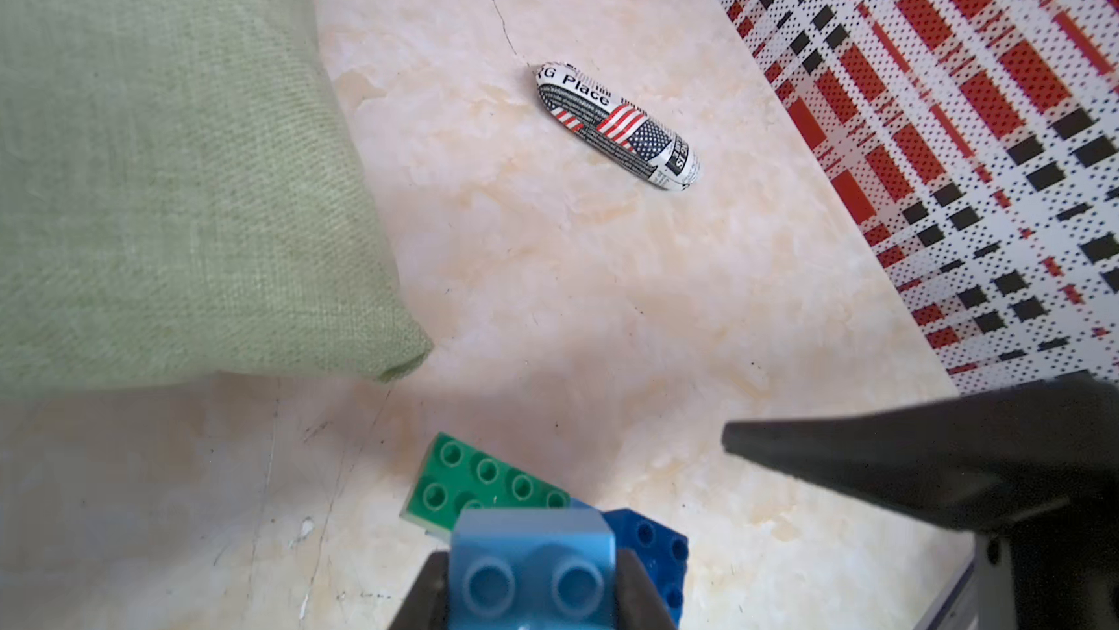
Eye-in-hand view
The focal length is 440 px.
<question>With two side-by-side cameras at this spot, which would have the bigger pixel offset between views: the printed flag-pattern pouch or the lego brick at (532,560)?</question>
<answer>The lego brick</answer>
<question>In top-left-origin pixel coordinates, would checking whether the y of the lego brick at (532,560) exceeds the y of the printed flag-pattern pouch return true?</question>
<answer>Yes</answer>
